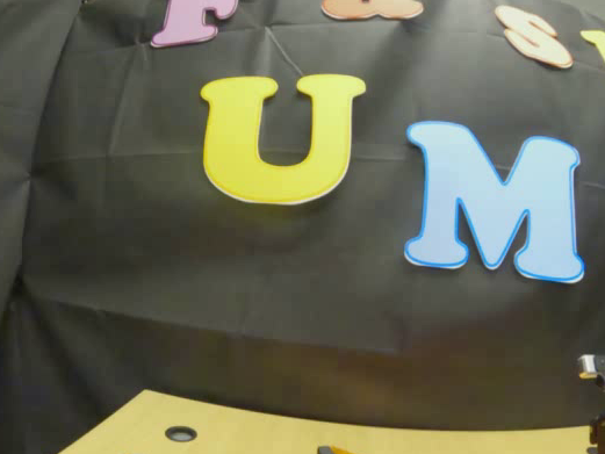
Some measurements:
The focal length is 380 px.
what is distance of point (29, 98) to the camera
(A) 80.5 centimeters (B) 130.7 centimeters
(A) 80.5 centimeters
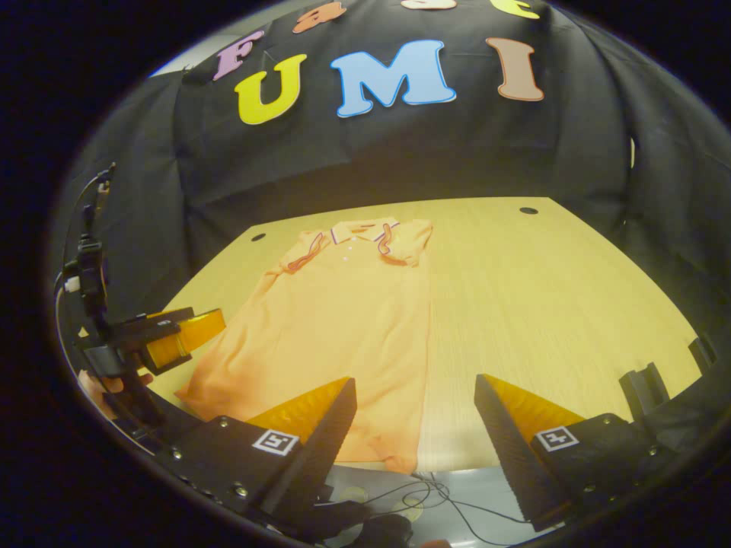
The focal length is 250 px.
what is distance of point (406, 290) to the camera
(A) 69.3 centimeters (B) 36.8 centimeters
(B) 36.8 centimeters
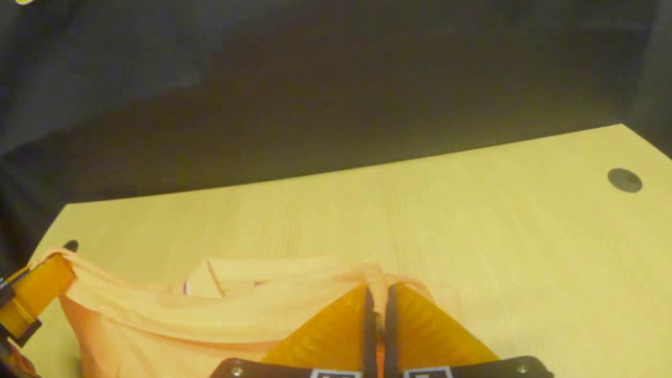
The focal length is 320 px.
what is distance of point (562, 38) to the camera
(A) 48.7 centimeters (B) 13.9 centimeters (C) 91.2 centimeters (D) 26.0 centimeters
(D) 26.0 centimeters
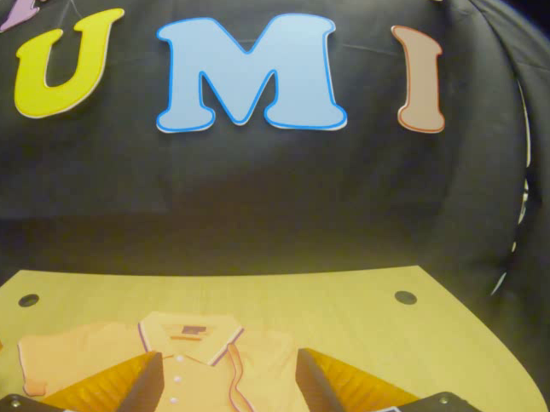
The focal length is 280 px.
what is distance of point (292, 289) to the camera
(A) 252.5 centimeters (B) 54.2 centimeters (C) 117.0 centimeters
(B) 54.2 centimeters
